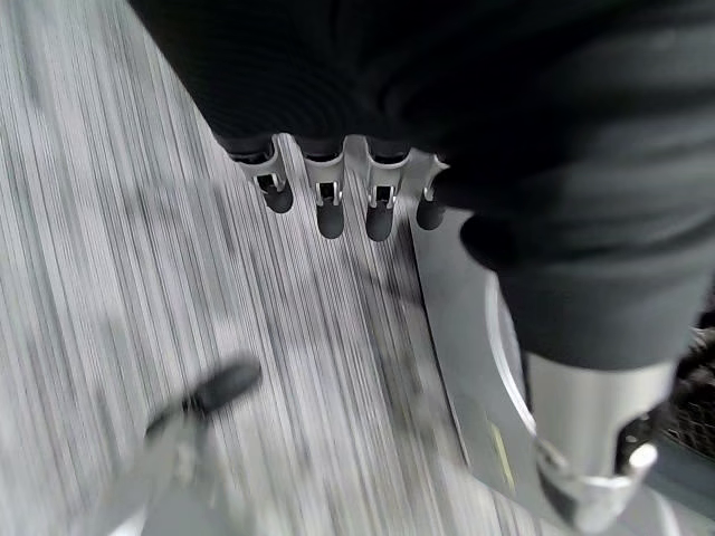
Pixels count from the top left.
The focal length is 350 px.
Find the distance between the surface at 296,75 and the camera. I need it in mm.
Roughly 68 millimetres.
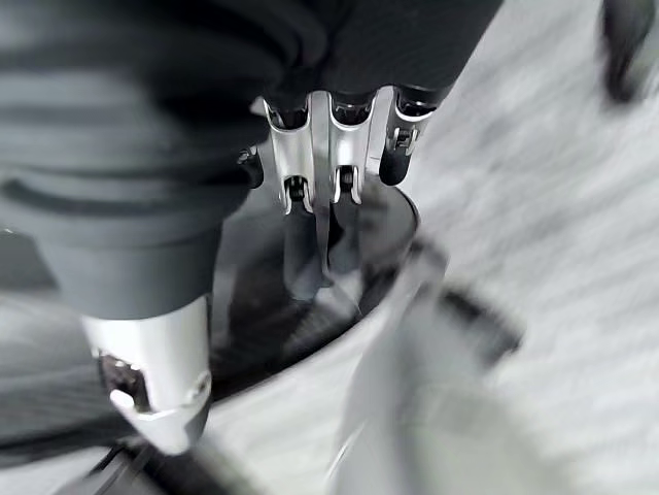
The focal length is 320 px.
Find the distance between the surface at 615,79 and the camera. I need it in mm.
Roughly 437 millimetres.
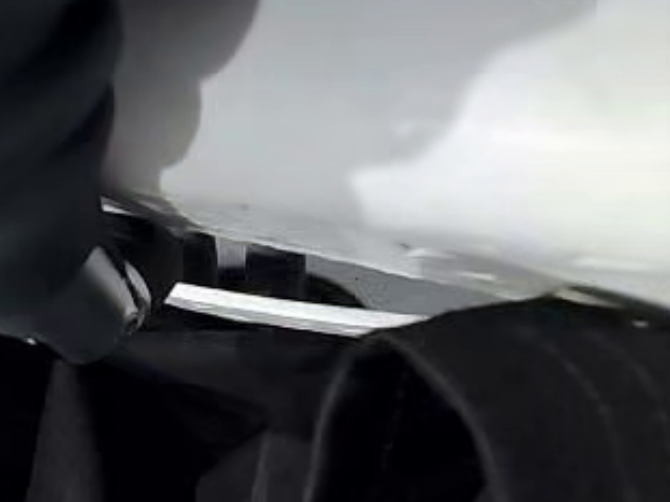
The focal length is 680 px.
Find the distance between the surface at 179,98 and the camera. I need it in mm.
Roughly 74 millimetres.
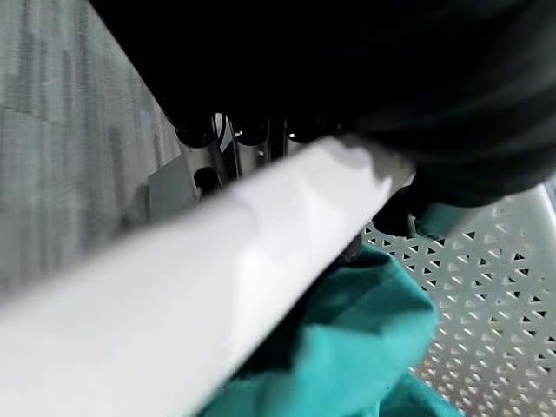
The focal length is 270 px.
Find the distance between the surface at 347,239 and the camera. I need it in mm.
Roughly 74 millimetres.
